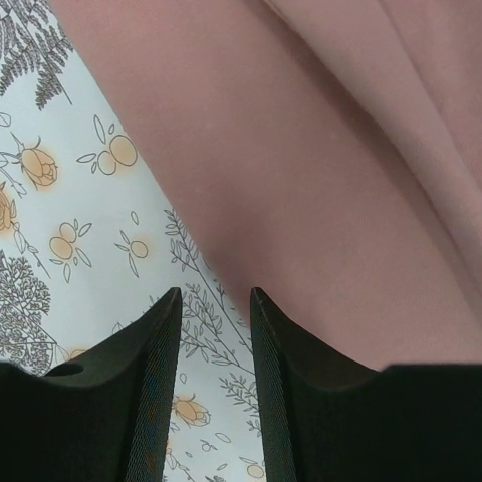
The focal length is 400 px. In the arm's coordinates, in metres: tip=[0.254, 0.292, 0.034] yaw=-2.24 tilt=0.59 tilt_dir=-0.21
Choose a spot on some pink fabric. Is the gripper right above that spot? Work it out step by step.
Pink fabric: pixel (341, 148)
Spot straight below the gripper: (223, 283)
Gap right in the image ≈ 0.041 m
Gap up in the image ≈ 0.055 m
Image right, in the arm's axes = (cos(yaw), sin(yaw)) = (cos(-2.24), sin(-2.24)) = (-0.620, -0.784)
Image up, in the arm's axes = (-sin(yaw), cos(yaw)) = (0.784, -0.620)
Move = gap right × image right + gap up × image up = 0.041 × (-0.620, -0.784) + 0.055 × (0.784, -0.620) = (0.018, -0.066) m
Goal = tip + move = (0.254, 0.292) + (0.018, -0.066) = (0.272, 0.226) m
Distance to move = √(0.018² + (-0.066)²) = 0.068 m
Lined up (within 0.02 m)? 0.068 ≥ 0.02, so no
